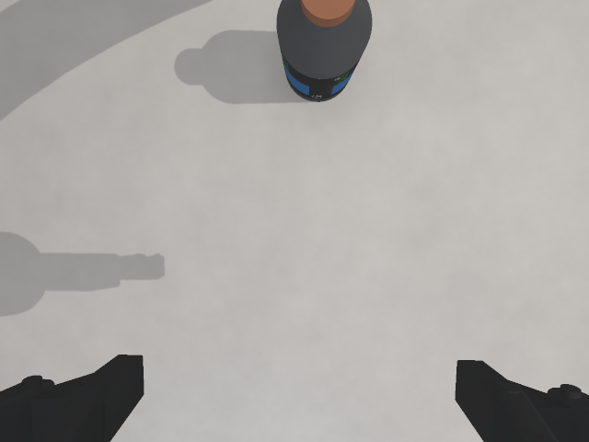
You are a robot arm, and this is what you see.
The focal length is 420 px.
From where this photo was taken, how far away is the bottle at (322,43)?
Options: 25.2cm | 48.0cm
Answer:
25.2cm
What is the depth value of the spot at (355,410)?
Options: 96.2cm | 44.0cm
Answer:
44.0cm
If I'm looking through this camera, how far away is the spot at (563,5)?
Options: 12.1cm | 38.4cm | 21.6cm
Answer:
38.4cm
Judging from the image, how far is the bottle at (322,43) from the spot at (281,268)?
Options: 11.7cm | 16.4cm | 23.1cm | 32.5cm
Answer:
23.1cm
